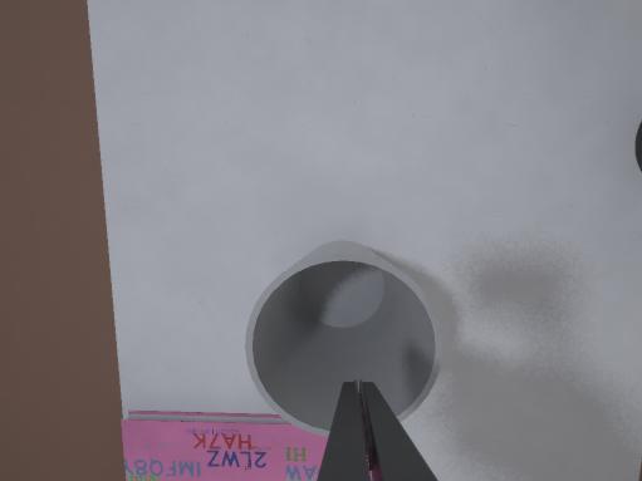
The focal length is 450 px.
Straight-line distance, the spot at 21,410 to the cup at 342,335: 22.1 centimetres.
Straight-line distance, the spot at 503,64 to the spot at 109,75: 22.0 centimetres.
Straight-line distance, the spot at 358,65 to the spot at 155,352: 21.4 centimetres.
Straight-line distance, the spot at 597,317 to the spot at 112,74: 31.8 centimetres.
